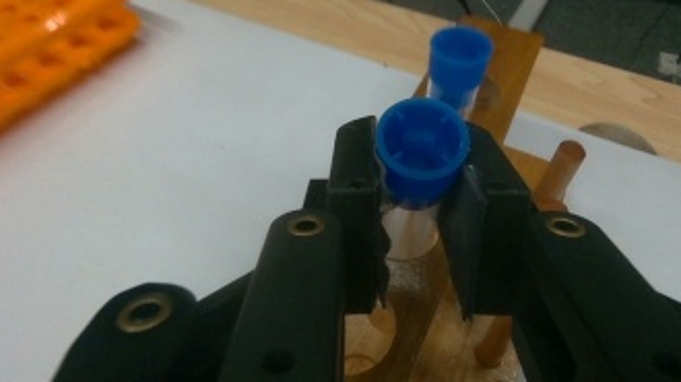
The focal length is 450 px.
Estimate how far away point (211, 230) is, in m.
0.221
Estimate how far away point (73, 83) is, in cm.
29.4
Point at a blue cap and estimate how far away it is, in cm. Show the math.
Pixel: (461, 46)
Edges: (461, 27), (461, 106)
Apparent span = 106 - 27 = 79 px
Physical span ≈ 2.1 cm
Depth = focal length × physical span / apparent span = 450 × 2.1 / 79 = 12.0 cm
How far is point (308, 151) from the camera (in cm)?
25.3
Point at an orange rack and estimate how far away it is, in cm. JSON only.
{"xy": [31, 19], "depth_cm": 26.2}
